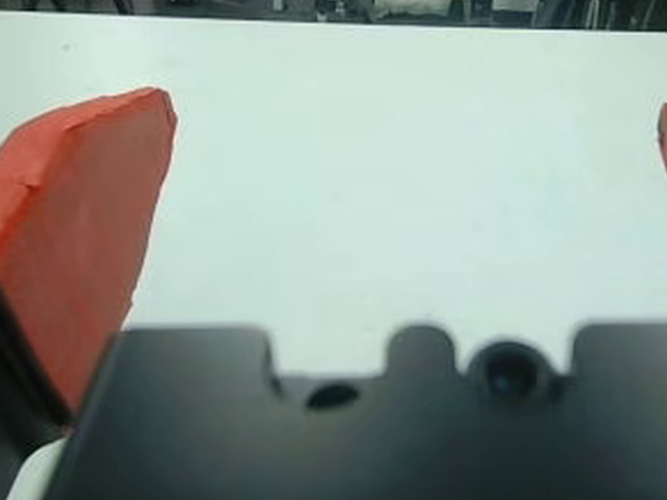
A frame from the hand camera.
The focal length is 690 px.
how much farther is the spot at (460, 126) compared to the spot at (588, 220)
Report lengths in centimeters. Roughly 12.2 centimetres farther from the camera.
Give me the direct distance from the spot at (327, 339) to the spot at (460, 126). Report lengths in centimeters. Estimated: 25.9 centimetres.
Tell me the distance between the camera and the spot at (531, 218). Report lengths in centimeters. Estimated at 35.2 centimetres.
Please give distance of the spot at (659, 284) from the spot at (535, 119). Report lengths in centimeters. Somewhere around 22.9 centimetres.
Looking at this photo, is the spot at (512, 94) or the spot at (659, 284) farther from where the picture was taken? That's the spot at (512, 94).
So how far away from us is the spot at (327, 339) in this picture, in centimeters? Close to 26.1 centimetres.
